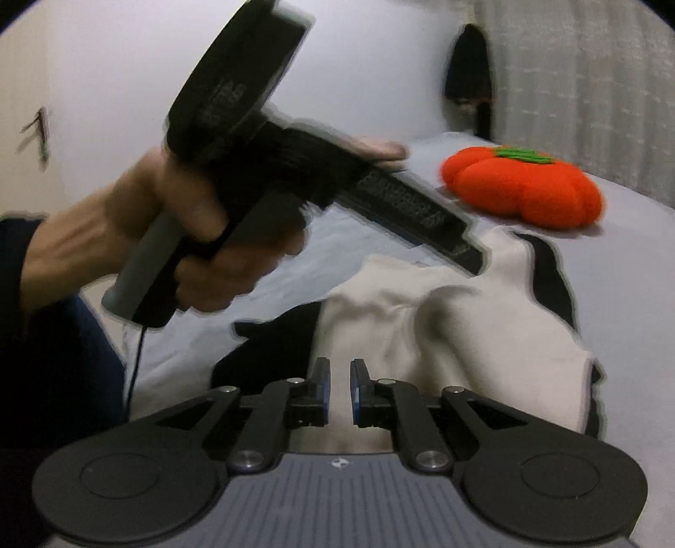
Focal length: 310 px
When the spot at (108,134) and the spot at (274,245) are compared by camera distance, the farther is the spot at (108,134).
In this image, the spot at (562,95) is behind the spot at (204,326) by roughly 1.29 m.
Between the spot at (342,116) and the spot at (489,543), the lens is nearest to the spot at (489,543).
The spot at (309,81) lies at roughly 1.72 m from the camera.
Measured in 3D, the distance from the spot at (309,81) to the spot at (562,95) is 1.93 m.
